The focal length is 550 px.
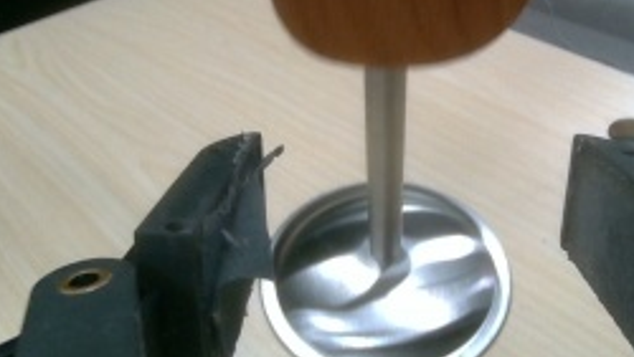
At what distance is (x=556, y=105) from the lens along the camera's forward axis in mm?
434

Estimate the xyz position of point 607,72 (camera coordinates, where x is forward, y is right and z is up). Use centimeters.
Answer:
(46.6, 26.0, 9.5)

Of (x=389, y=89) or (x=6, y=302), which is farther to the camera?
(x=6, y=302)

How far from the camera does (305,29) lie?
0.591ft

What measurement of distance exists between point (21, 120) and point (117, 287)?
0.448 meters

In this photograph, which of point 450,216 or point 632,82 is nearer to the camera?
point 450,216

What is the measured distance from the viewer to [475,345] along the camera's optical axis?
29.1 centimetres

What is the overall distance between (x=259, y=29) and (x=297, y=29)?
38.0 centimetres

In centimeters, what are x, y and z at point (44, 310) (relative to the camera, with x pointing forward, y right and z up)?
(6.3, -2.9, -1.4)

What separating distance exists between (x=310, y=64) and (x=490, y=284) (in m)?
0.265

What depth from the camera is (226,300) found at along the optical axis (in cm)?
8.2

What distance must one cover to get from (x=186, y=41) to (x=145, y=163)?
0.553ft

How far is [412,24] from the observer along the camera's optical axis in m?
0.177

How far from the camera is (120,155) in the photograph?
1.381 feet

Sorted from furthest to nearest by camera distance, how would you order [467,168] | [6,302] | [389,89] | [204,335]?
1. [467,168]
2. [6,302]
3. [389,89]
4. [204,335]

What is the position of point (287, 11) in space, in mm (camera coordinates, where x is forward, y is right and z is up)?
(178, -9, 55)

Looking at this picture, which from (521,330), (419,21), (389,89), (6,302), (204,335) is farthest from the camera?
(6,302)

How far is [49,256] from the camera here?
0.358m

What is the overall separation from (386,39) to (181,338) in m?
0.132

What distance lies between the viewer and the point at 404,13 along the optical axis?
0.571ft

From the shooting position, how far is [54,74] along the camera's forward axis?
50.2 centimetres

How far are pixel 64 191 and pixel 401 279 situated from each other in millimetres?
240

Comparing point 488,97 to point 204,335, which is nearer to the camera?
point 204,335
